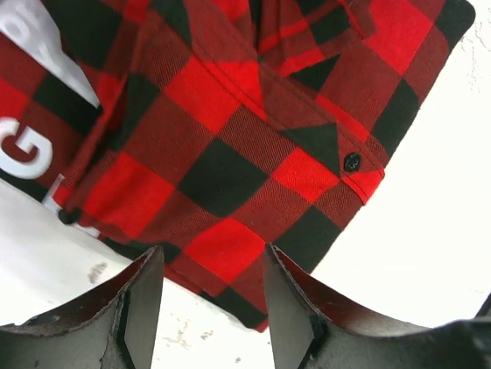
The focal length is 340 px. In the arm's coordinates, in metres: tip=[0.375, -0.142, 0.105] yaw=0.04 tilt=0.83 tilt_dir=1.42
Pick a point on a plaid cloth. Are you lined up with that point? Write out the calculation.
Plaid cloth: at (250, 122)
Going straight down, the gripper lands at: (191, 233)
Gap right in the image: about 0.032 m
Gap up in the image: about 0.066 m
Image right, in the arm's axes = (cos(yaw), sin(yaw)) = (cos(0.04), sin(0.04)) = (0.999, 0.040)
Image up, in the arm's axes = (-sin(yaw), cos(yaw)) = (-0.040, 0.999)
Move = gap right * image right + gap up * image up = 0.032 * (0.999, 0.040) + 0.066 * (-0.040, 0.999) = (0.029, 0.067) m
Goal = tip + move = (0.375, -0.142) + (0.029, 0.067) = (0.404, -0.075) m
Distance to move = sqrt(0.029^2 + 0.067^2) = 0.073 m
Lined up (within 0.02 m)? 0.073 >= 0.02, so no
